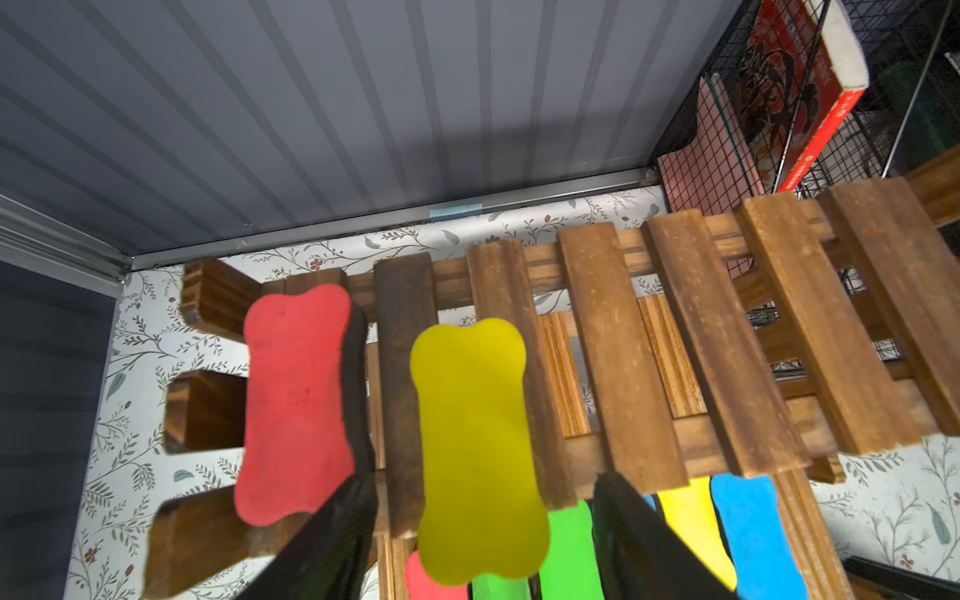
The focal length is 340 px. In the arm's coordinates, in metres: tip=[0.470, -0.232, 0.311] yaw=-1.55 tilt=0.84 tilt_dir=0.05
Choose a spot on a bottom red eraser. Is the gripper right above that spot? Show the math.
Bottom red eraser: pixel (298, 457)
Going straight down, the gripper lands at: (479, 491)
Error right in the image: about -0.055 m
Error up in the image: about 0.008 m
Image right, in the arm's axes = (cos(yaw), sin(yaw)) = (cos(-1.55), sin(-1.55)) = (0.021, -1.000)
Image up, in the arm's axes = (-sin(yaw), cos(yaw)) = (1.000, 0.021)
Move = error right * image right + error up * image up = -0.055 * (0.021, -1.000) + 0.008 * (1.000, 0.021) = (0.007, 0.055) m
Goal = tip + move = (0.470, -0.232) + (0.007, 0.055) = (0.477, -0.177) m
Length of the move = sqrt(0.007^2 + 0.055^2) = 0.055 m
Lined up (within 0.02 m)? 0.055 >= 0.02, so no
